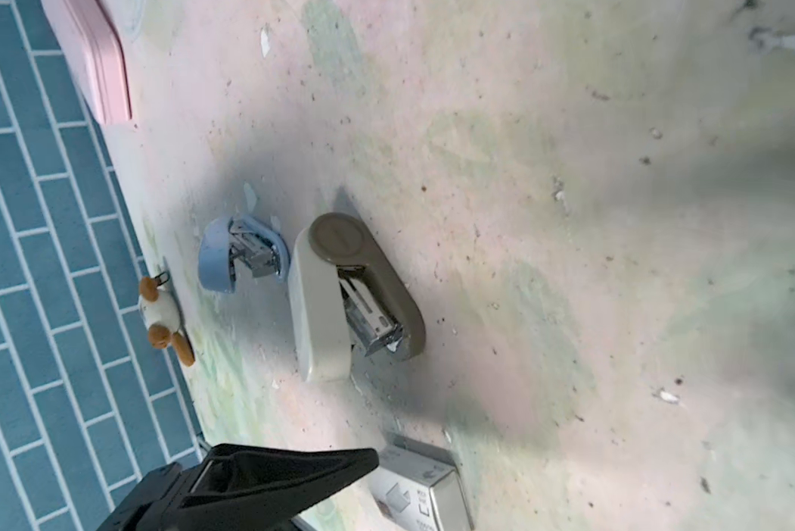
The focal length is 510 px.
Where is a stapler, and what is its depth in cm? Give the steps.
Pixel: (345, 287)
Edges: (292, 307), (398, 278)
Size in the image = sqrt((398 - 292)**2 + (307 - 278)**2) = 110 px
Actual size ~ 4.4 cm
Depth = focal length * actual size / size in the image = 510 * 4.4 / 110 = 20.4 cm
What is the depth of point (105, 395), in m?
0.72
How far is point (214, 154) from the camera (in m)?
0.36
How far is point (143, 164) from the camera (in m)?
0.54
